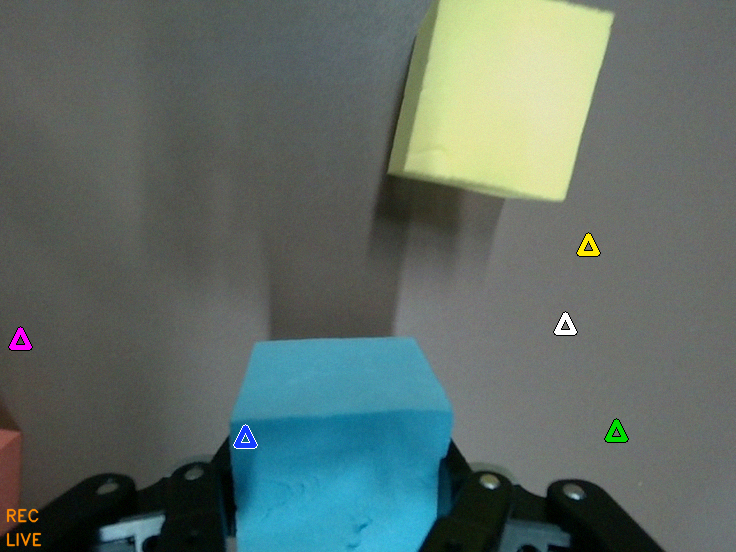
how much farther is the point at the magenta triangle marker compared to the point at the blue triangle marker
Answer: 10.2 cm
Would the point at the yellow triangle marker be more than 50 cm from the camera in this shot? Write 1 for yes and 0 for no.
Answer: 0
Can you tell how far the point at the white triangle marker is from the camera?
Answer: 23.4 cm
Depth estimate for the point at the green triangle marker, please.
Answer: 25.0 cm
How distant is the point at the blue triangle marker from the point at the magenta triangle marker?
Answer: 17.3 cm
